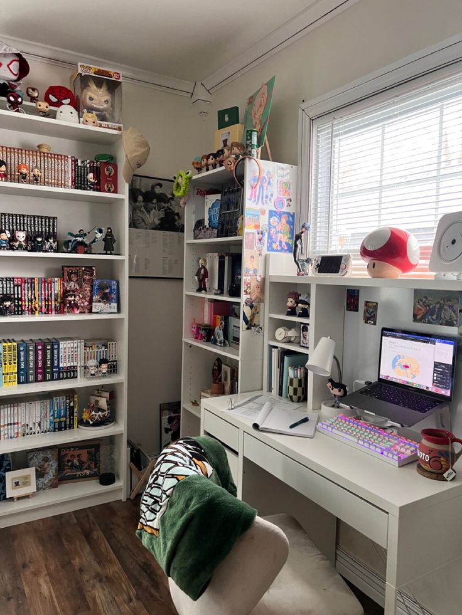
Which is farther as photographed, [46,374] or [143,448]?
[143,448]

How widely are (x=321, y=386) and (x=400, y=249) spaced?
724mm

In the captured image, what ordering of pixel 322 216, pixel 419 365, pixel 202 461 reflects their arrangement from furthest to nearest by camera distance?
pixel 322 216, pixel 419 365, pixel 202 461

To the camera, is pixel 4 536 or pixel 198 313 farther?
pixel 198 313

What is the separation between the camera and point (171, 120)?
3.15 metres

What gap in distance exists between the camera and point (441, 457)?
4.62ft

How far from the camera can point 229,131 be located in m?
2.60

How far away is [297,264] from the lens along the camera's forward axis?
89.4 inches

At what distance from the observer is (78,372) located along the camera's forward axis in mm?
2734

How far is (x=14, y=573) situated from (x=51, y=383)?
3.08 feet

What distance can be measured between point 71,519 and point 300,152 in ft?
7.66

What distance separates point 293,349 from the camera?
7.24 ft

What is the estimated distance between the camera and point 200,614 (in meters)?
1.17

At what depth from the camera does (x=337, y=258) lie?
2.00 m

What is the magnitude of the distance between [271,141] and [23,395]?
2.10 meters

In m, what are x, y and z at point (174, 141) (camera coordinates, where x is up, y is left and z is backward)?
(1.13, 0.38, -3.17)

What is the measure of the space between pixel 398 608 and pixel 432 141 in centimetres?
188

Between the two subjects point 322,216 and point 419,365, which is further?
point 322,216

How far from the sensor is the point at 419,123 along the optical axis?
6.23ft

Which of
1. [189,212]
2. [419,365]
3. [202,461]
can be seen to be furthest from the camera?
[189,212]

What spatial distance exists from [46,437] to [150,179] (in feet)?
5.64

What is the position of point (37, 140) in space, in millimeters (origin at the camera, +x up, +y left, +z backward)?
(971, 1122, -2711)

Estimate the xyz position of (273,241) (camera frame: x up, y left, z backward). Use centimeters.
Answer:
(34, -22, -237)
